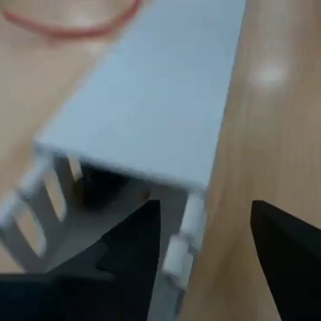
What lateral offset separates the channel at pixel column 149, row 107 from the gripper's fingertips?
0.8 inches to the left
